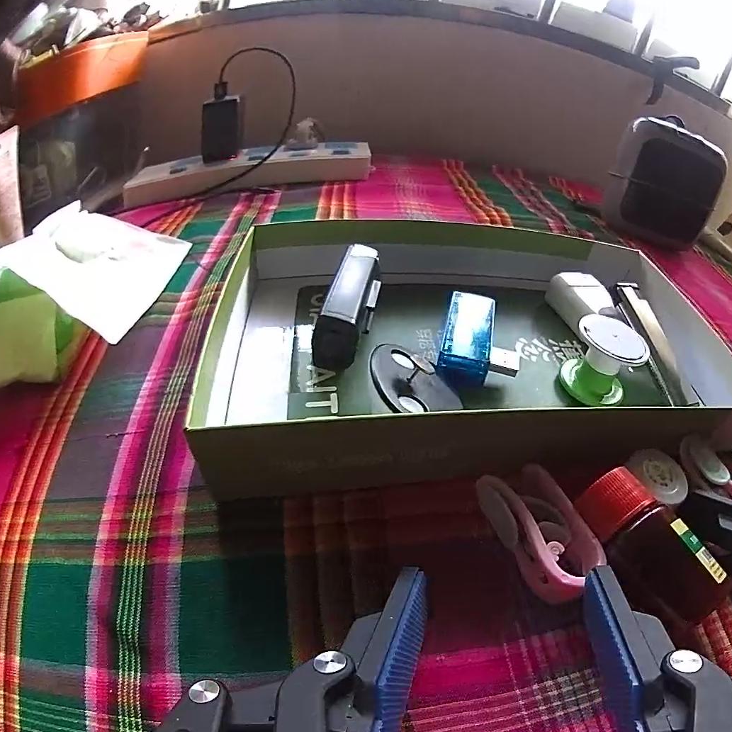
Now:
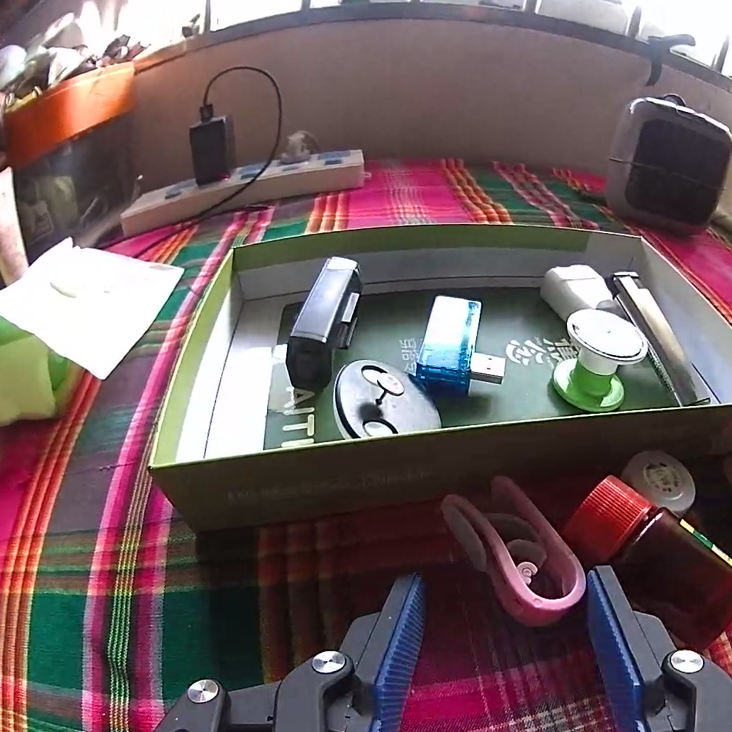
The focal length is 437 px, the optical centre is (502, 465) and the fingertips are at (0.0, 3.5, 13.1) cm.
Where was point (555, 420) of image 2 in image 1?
[572, 409]
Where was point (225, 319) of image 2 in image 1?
[244, 295]
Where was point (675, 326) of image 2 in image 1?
[670, 335]
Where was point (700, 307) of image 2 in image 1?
[692, 319]
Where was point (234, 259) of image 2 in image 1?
[254, 237]
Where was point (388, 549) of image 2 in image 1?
[414, 524]
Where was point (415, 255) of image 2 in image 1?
[431, 250]
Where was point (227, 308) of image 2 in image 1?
[246, 284]
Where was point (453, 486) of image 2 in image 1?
[480, 466]
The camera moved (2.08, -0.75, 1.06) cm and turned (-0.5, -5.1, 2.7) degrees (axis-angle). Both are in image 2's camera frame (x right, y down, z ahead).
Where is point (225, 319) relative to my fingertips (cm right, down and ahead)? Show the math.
Same point in image 1: (244, 295)
Lens distortion: too large to triangulate
Depth ~ 17.0 cm
Right of the camera ~ -13.3 cm
Down from the camera ~ -7.0 cm
From the fingertips = (right, down, depth) - fingertips = (-13.3, -7.0, 17.0) - (0.0, 3.5, 13.1) = (-13.3, -10.5, 3.9) cm
Between the fingers? no
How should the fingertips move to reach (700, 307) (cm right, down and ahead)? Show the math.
Same point in image 1: (692, 319)
Lens distortion: significant, but it mostly cancels in the depth
Corrected for the turn = (692, 319) rotated by (0.5, 5.1, -2.7) degrees = (733, 298)
Parallax in x = 733 - 700 = 33 px
Pixels from centre = 733 - 502 = 231 px
Depth = (focal length * move right - pixels from centre * move ahead) / parallax = (437 * 2.08 - 231 * 1.06) / 33 = (908.96 - 244.86) / 33 = 664.1 / 33 = 20.1 cm
Right of the camera ~ 10.3 cm
Down from the camera ~ -8.3 cm
From the fingertips = (right, down, depth) - fingertips = (10.3, -8.3, 20.1) - (0.0, 3.5, 13.1) = (10.3, -11.8, 7.0) cm
Between the fingers? no
